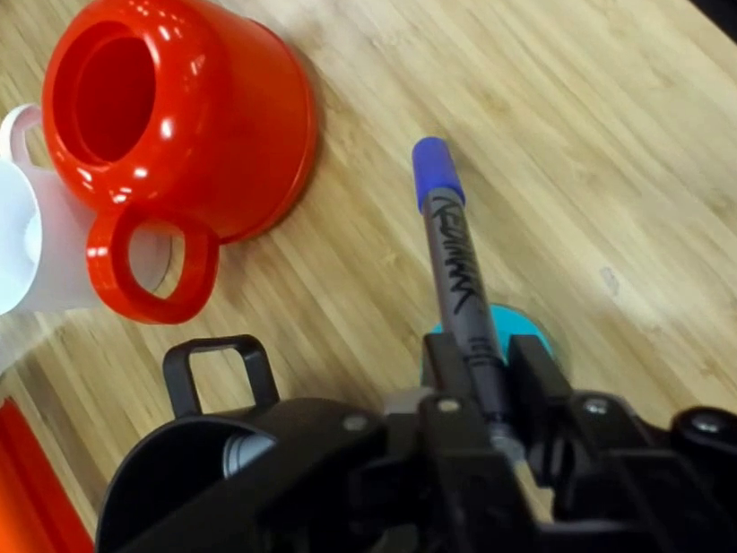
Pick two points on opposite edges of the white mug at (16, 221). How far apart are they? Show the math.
Physical span ≈ 9.4 cm
Edge pixels: (8, 114), (23, 310)
Span in pixels = √((23 − 8)² + (310 − 114)²) = 197 px
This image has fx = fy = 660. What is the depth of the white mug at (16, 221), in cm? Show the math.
Distance = focal length × physical span ÷ span in pixels = 660 × 9.4 ÷ 197 = 31.5 cm
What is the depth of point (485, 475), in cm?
9.8
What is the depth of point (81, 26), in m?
0.263
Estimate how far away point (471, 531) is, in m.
0.086
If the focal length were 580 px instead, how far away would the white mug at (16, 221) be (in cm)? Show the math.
Distance = focal length × physical span ÷ span in pixels = 580 × 9.4 ÷ 197 = 27.7 cm
